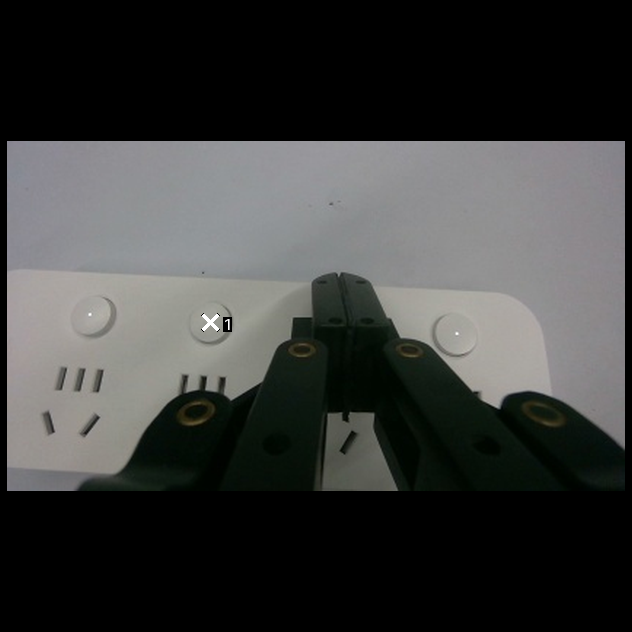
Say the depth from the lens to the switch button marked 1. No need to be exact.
Approx. 11 centimeters
